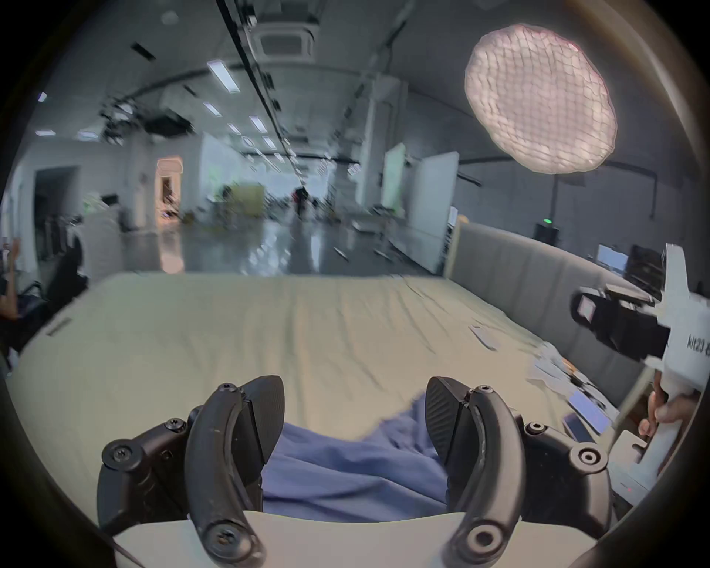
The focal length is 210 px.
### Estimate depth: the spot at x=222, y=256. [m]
About 2.80 meters

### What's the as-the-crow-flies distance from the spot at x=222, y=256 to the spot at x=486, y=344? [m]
About 3.38 meters

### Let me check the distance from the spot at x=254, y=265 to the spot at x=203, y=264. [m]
About 0.77 meters

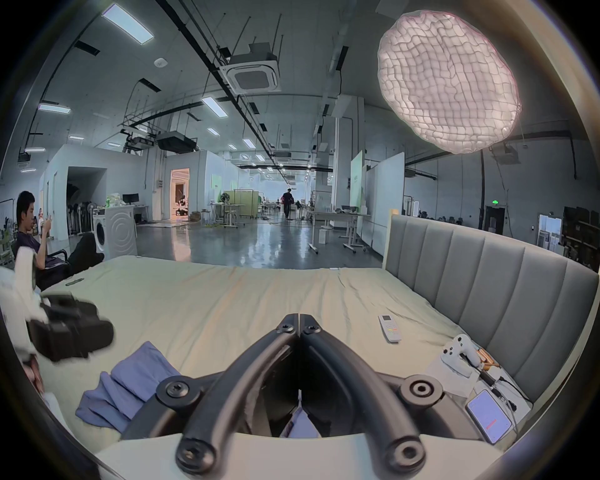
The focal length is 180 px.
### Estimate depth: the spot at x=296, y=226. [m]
About 5.89 meters

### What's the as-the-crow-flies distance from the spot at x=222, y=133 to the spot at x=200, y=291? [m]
About 7.69 meters

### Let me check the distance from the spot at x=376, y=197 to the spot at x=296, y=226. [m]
About 3.11 meters

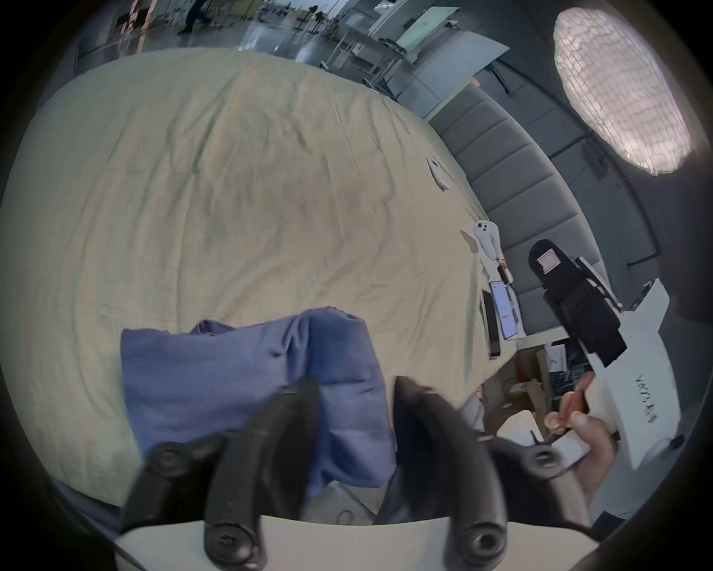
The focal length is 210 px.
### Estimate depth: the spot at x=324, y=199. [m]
About 0.29 meters

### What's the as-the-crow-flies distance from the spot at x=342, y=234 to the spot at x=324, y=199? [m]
About 0.06 meters

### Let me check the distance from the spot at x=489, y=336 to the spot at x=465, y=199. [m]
About 0.47 meters

